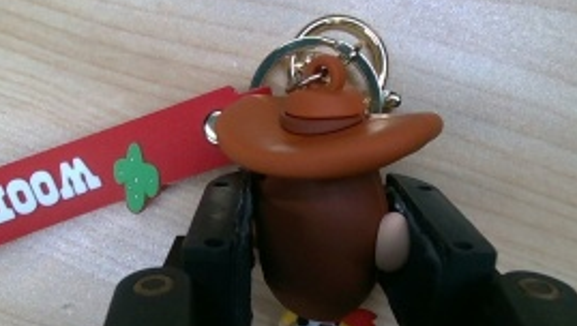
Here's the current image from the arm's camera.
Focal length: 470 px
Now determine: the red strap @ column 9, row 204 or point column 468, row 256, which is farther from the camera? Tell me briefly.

The red strap @ column 9, row 204 is further away.

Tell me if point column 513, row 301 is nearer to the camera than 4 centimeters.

No.

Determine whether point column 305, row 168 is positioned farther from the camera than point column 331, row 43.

No.

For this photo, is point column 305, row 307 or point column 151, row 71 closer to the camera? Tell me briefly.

Looks like point column 305, row 307.

